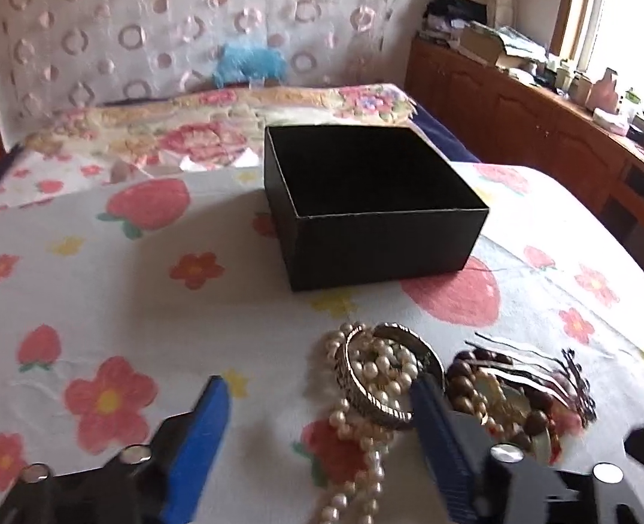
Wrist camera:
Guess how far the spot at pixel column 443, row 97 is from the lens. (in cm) 183.4
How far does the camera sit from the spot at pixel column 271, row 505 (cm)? 13.3
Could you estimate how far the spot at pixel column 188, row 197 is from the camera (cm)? 29.3
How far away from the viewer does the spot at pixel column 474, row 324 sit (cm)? 22.2
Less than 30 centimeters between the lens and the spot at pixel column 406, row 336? yes
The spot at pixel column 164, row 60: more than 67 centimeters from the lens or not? yes
